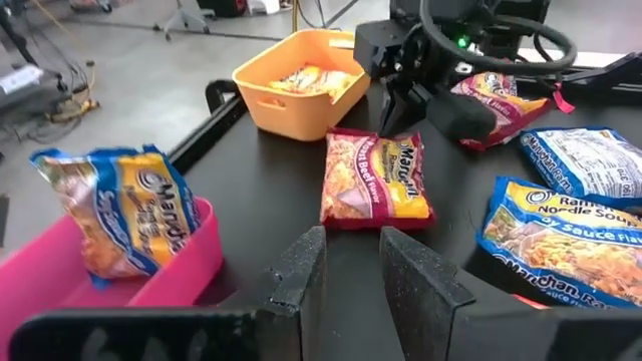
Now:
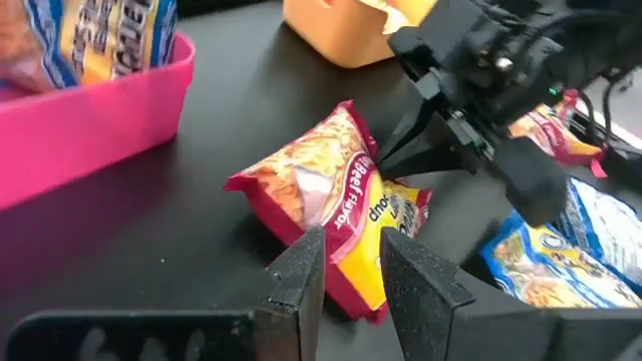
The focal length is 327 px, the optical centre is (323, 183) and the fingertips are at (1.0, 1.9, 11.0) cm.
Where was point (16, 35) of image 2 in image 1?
[107, 251]
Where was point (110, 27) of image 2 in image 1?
[157, 219]
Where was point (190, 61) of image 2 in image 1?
[212, 214]
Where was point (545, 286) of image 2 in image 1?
[538, 239]
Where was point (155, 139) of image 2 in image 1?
[213, 271]
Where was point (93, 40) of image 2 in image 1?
[151, 232]
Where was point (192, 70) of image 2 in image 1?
[215, 217]
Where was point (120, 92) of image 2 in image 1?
[183, 257]
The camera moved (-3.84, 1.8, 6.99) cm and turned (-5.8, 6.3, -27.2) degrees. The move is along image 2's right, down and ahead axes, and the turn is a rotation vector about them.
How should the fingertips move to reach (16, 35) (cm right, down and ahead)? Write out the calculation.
In image 1: (107, 251)
Lens distortion: small
With the camera's turn undone = (107, 251) rotated by (5.8, -6.3, 27.2) degrees = (52, 99)
Shift in y = 99 - 35 = 64 px
Pixels from centre = 99 - 183 = -84 px
Depth = (focal length · move down - pixels from centre · move ahead) / shift = (327 · 1.8 - (-84) · 6.99) / 64 = (588.6 - (-587.16)) / 64 = 1175.76 / 64 = 18.4 cm
Right of the camera ≈ -17.5 cm
Down from the camera ≈ -8.4 cm
From the fingertips = (right, down, depth) - fingertips = (-17.5, -8.4, 18.4) - (1.0, 1.9, 11.0) = (-18.5, -10.3, 7.4) cm
If I closed now, would that point be between the fingertips? no
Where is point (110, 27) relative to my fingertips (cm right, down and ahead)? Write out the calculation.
In image 1: (157, 219)
Lens distortion: small
With the camera's turn undone = (157, 219) rotated by (5.8, -6.3, 27.2) degrees = (119, 94)
Shift in y = 94 - 27 = 67 px
Pixels from centre = 94 - 183 = -89 px
Depth = (focal length · move down - pixels from centre · move ahead) / shift = (327 · 1.8 - (-89) · 6.99) / 67 = (588.6 - (-622.11)) / 67 = 1210.71 / 67 = 18.1 cm
Right of the camera ≈ -12.0 cm
Down from the camera ≈ -8.8 cm
From the fingertips = (right, down, depth) - fingertips = (-12.0, -8.8, 18.1) - (1.0, 1.9, 11.0) = (-13.0, -10.7, 7.1) cm
If I closed now, would that point be between the fingertips? no
